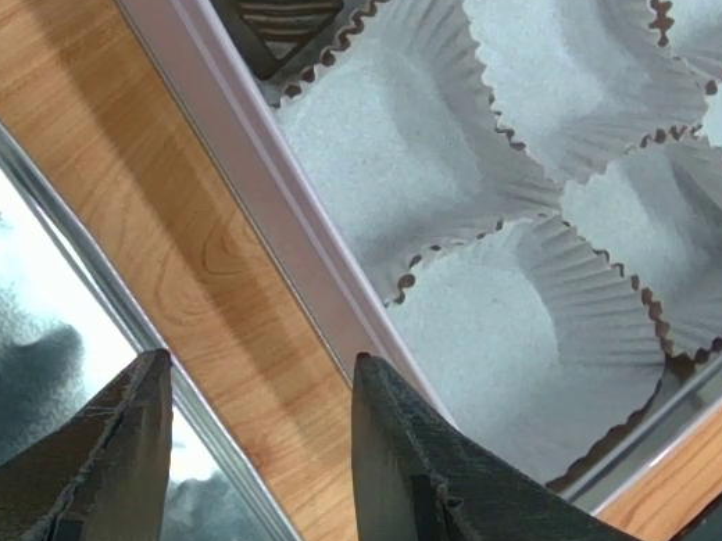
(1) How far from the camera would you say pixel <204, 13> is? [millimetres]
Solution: around 176 millimetres
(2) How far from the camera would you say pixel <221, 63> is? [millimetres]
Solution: around 182 millimetres
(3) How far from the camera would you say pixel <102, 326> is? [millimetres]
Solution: around 221 millimetres
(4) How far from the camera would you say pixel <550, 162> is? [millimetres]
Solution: around 250 millimetres
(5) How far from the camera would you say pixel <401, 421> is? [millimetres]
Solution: around 111 millimetres
